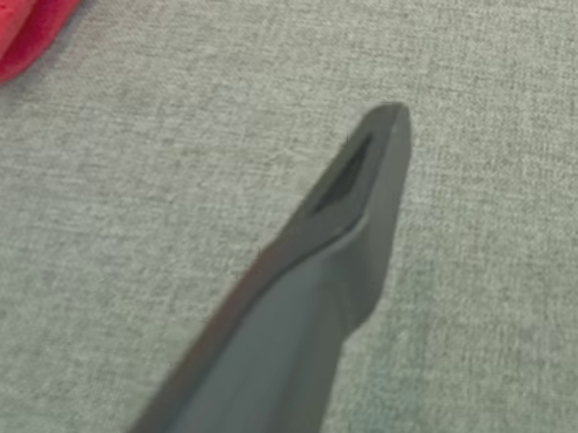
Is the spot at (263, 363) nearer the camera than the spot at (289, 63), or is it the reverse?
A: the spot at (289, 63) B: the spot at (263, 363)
B: the spot at (263, 363)
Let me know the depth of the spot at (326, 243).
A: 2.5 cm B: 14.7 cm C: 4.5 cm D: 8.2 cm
D: 8.2 cm
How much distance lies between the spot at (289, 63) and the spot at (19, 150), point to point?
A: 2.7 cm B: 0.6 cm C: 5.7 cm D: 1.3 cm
C: 5.7 cm
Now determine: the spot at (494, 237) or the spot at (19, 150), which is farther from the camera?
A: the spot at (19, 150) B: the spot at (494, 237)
A: the spot at (19, 150)
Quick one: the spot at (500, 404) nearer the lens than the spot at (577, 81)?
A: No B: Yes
B: Yes
